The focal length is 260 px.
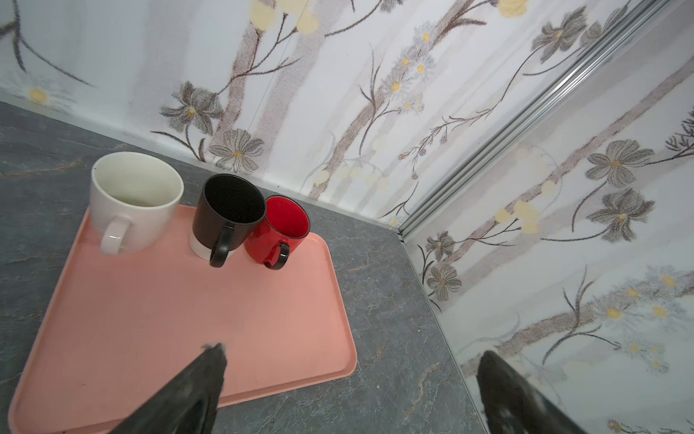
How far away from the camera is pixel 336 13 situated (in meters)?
0.431

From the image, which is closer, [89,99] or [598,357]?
[89,99]

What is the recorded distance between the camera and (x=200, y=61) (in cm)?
42.5

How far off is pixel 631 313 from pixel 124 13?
971mm

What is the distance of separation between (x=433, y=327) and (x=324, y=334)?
0.347m

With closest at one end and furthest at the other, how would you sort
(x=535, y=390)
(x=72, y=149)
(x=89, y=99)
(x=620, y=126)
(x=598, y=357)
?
(x=535, y=390) → (x=72, y=149) → (x=89, y=99) → (x=598, y=357) → (x=620, y=126)

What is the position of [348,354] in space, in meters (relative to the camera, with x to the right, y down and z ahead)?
(0.004, 0.222, 0.442)

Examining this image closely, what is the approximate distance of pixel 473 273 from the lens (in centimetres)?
71.8

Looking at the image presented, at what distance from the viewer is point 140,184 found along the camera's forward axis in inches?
12.57

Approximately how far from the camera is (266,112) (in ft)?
1.682

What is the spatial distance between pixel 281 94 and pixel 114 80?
0.259 metres

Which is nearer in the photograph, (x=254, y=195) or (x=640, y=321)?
(x=254, y=195)

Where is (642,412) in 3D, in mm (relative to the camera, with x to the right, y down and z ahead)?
(528, 327, 448)

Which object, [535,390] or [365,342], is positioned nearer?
[535,390]

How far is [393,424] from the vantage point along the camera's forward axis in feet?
1.372

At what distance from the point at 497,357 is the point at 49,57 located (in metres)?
0.612

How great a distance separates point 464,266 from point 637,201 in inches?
14.89

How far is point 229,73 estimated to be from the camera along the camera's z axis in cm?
44.8

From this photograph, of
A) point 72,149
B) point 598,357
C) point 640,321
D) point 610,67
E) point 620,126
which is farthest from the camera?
point 610,67

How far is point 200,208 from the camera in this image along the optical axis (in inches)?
13.32

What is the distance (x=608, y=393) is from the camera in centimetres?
48.2

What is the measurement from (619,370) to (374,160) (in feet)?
2.102

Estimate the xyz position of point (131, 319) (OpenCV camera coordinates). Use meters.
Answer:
(-0.243, 0.109, 0.292)
